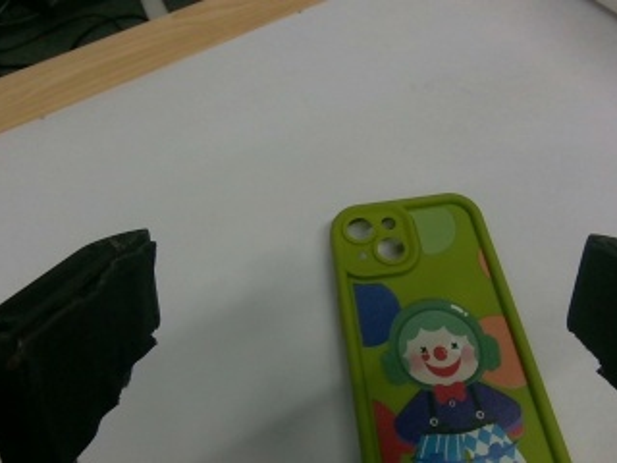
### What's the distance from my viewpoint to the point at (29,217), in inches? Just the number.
9.7

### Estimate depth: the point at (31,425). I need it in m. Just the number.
0.060

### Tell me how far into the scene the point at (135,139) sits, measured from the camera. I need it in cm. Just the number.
26.9

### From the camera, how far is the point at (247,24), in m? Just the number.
0.351

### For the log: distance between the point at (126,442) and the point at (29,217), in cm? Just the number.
14.5

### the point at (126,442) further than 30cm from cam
No.

